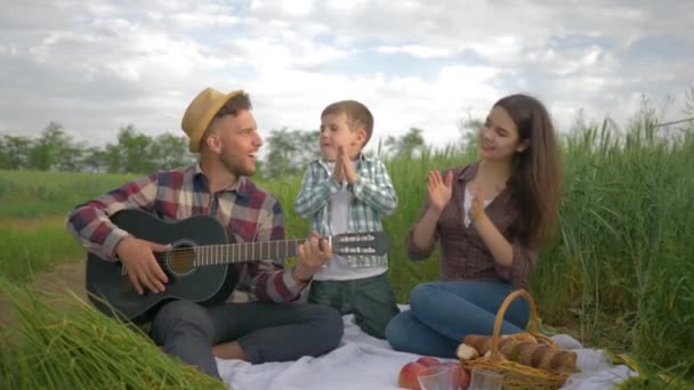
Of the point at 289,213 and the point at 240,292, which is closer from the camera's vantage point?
the point at 240,292

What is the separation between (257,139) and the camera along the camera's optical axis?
12.6 ft

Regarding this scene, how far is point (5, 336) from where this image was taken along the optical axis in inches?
94.4

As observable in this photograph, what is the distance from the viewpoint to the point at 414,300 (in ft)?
12.8

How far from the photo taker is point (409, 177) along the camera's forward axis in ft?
22.0

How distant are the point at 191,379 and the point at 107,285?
1.32 metres

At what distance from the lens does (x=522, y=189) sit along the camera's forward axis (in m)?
3.90

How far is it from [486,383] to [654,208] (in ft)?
7.07

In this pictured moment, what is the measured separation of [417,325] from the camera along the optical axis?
13.1ft

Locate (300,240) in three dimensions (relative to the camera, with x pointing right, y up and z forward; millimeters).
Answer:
(-210, -205, 3402)

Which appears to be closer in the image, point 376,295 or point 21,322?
point 21,322

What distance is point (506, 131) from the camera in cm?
383

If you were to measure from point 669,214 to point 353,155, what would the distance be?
178cm

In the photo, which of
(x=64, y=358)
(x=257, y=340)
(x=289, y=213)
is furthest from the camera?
(x=289, y=213)

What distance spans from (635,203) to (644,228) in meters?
0.29

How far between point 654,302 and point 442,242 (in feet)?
3.63

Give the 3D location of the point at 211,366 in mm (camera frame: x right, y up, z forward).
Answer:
(-581, -738, 3217)

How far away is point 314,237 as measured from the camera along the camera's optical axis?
10.9 feet

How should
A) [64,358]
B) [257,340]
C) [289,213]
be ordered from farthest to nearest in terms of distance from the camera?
[289,213] > [257,340] > [64,358]

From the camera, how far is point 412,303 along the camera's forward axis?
391 centimetres

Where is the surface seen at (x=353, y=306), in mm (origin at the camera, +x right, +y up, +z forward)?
(36, -638, 4297)

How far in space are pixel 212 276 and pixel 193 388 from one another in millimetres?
1124
